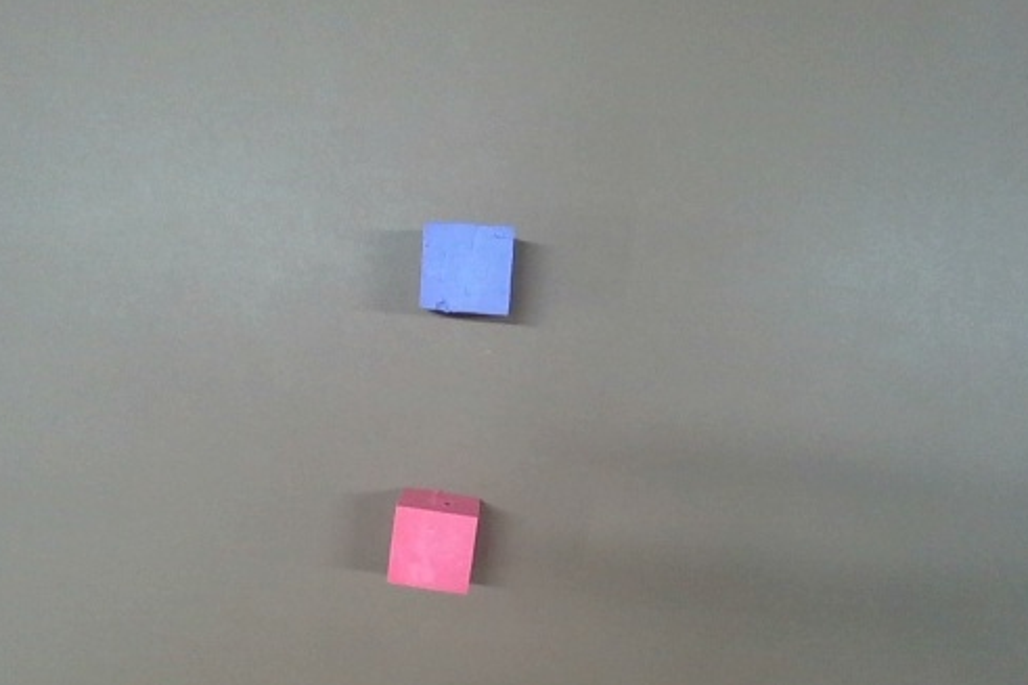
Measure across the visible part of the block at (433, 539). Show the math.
True span ≈ 6.1 cm
Opposite edges: (392, 534), (475, 545)
Apparent span = √((475 - 392)² + (545 - 534)²) = 84 px
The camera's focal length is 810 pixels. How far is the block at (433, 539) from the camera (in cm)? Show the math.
Distance from the camera = focal length × true span / apparent span = 810 × 6.1 / 84 = 58.8 cm
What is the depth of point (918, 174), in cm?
58.7
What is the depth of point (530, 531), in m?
0.642
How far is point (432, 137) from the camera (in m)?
0.596
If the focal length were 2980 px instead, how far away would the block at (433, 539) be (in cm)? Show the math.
Distance from the camera = focal length × true span / apparent span = 2980 × 6.1 / 84 = 216.4 cm
